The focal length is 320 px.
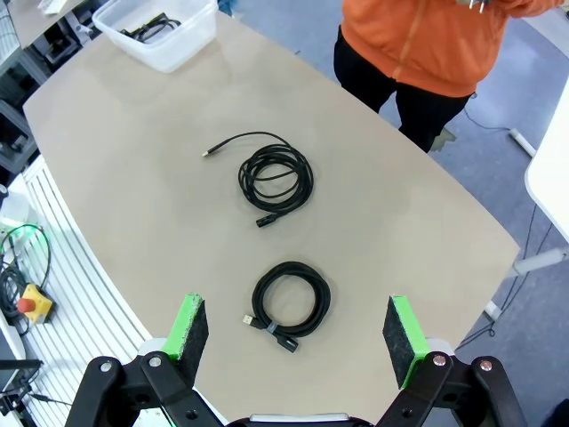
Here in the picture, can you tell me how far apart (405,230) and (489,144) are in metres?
1.470

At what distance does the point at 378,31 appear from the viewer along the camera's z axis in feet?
1.965

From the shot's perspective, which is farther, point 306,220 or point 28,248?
point 28,248

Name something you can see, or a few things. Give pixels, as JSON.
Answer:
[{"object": "clear plastic bin", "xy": [182, 49]}]

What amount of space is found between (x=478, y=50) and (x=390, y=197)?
14.40 inches

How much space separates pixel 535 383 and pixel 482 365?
1.815m

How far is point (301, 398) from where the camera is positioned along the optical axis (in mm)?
468

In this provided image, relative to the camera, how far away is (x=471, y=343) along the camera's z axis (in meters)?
1.272

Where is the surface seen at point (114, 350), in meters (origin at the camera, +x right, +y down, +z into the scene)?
(-0.401, 0.301, 0.634)

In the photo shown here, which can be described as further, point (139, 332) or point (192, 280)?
point (139, 332)

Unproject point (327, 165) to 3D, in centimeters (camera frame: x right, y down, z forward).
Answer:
(7.5, -10.1, 58.2)

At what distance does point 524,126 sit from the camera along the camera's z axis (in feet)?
5.234

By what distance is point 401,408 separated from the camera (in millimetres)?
76

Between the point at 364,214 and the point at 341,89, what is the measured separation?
279 mm

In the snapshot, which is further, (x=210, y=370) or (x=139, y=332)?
(x=139, y=332)

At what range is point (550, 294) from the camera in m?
1.291

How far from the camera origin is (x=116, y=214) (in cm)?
57.3

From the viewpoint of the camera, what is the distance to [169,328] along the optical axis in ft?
1.667
